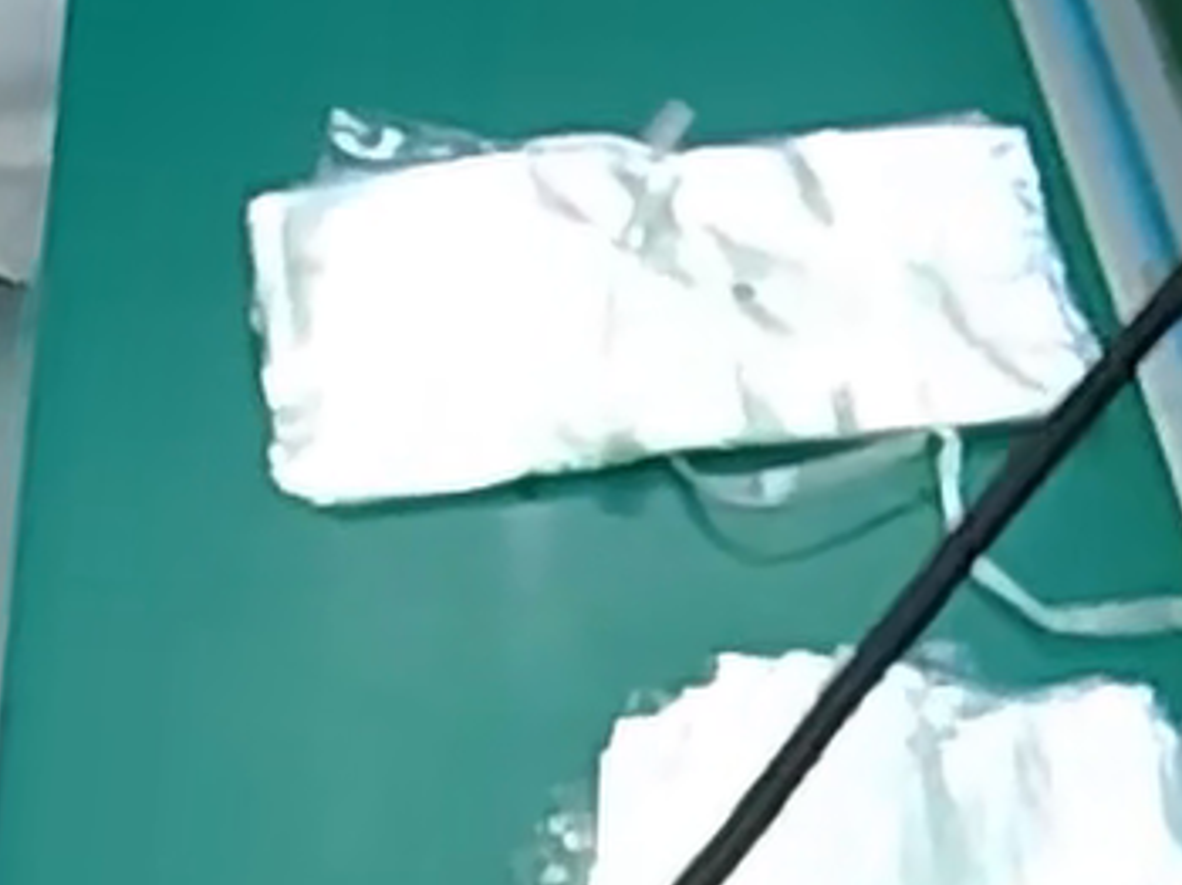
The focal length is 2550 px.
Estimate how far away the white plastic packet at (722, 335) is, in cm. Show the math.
Edge pixels: (257, 351), (1060, 249)
Physical size ≈ 21.9 cm
Size in pixels = √((1060 − 257)² + (351 − 249)²) = 809 px
Depth = focal length × physical size ÷ size in pixels = 2550 × 21.9 ÷ 809 = 69.0 cm
